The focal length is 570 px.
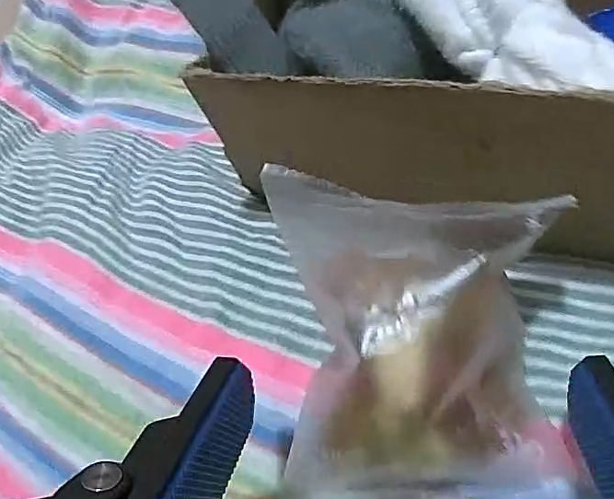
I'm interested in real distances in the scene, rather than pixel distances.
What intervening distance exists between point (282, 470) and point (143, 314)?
0.249 feet

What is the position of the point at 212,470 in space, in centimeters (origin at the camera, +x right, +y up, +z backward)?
(-1.8, -4.0, -9.7)

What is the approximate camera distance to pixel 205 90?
16.5 cm

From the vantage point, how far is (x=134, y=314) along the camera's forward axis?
0.630ft

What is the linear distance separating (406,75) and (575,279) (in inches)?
3.11

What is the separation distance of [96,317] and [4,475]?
6.9cm

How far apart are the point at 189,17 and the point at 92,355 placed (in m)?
0.117

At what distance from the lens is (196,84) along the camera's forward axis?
16.4 cm

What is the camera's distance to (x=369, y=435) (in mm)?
132

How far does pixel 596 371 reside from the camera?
0.328 feet

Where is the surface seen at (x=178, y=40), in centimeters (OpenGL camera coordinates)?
(-8.0, 12.2, -31.6)

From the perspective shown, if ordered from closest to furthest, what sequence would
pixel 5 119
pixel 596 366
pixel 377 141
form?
pixel 596 366 → pixel 377 141 → pixel 5 119

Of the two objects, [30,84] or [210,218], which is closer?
[210,218]

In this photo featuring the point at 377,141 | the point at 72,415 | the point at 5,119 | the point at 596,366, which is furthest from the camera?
the point at 5,119

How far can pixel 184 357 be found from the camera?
0.178m

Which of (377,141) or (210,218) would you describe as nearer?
(377,141)

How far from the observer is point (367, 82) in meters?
0.131

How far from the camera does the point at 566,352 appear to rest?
0.143 metres

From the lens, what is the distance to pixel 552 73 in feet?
0.416

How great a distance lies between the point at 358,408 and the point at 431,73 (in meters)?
0.102

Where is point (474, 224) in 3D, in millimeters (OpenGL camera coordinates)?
(37, 6, -123)

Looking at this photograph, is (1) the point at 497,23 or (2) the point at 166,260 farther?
(2) the point at 166,260

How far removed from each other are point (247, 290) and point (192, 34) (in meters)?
0.194
